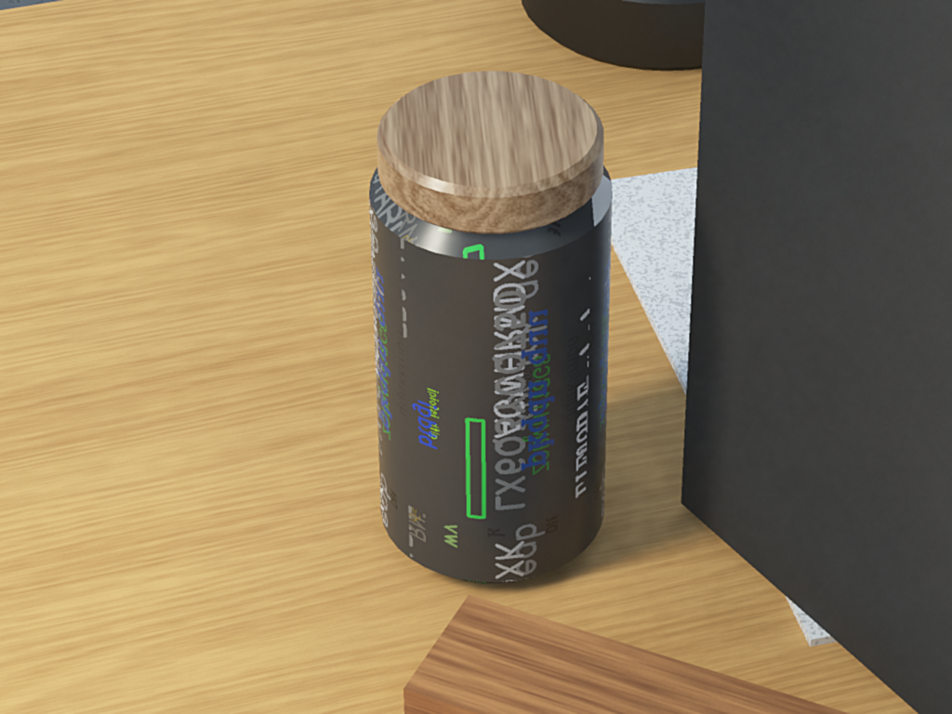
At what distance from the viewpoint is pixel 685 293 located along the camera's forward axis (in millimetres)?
930

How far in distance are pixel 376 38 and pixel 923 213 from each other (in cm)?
41.2

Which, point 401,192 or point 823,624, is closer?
point 401,192

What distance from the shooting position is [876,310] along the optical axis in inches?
28.47

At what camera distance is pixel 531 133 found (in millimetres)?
755

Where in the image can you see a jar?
(491, 323)

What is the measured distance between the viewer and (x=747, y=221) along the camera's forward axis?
0.76m

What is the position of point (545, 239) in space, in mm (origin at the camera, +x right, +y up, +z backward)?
(18, 31, -747)

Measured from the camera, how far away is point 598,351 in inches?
30.91

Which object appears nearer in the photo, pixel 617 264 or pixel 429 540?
pixel 429 540

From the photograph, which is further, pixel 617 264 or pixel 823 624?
pixel 617 264

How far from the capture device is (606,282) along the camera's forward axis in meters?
0.78

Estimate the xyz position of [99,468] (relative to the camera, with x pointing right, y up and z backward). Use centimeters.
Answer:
(-11.6, -3.4, -86.5)

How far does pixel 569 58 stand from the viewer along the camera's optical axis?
1.05 meters

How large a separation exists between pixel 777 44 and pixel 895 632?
168 mm

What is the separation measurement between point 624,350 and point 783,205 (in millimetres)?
175

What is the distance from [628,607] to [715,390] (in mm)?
68

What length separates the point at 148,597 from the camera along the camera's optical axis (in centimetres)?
81.8
